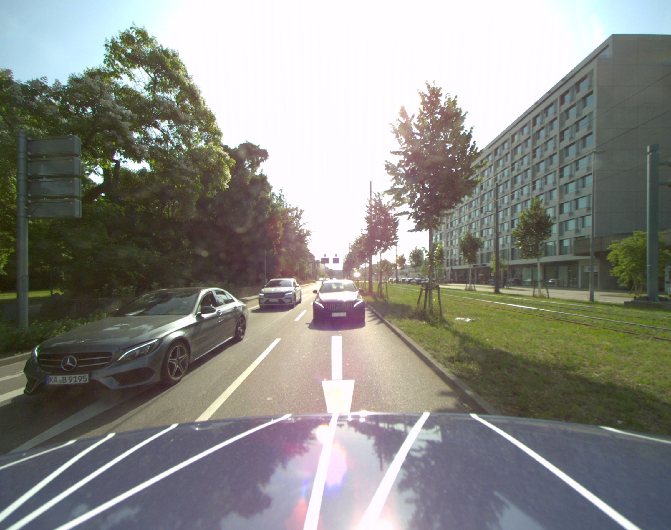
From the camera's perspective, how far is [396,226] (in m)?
18.8

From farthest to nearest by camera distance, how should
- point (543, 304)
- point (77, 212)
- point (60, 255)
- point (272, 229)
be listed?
point (272, 229) → point (543, 304) → point (60, 255) → point (77, 212)

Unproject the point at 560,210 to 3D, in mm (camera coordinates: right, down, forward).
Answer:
(35042, -8427, 42316)

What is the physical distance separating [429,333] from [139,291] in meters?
12.3

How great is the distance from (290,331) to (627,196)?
50.6 meters

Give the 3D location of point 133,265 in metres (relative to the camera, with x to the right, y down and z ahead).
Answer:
(-8.89, 0.03, 11.80)

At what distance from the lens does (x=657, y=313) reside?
11.1 m

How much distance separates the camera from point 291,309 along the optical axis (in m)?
14.0

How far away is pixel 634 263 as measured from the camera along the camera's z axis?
24.7m

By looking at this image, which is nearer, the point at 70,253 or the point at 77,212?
the point at 77,212

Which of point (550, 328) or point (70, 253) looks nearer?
point (550, 328)

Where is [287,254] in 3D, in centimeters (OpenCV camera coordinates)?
(-611, -128, 3419)

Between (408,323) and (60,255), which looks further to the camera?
(60,255)

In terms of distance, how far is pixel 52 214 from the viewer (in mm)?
7235

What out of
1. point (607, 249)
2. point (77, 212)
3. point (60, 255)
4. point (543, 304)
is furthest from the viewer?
point (607, 249)

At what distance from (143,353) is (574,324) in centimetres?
1138

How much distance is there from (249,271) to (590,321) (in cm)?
2484

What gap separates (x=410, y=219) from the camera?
921 cm

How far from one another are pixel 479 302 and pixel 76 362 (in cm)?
1712

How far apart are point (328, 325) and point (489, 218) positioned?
65.2 meters

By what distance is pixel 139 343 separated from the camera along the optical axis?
3795 millimetres

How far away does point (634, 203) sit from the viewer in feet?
119

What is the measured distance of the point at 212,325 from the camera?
17.6 feet
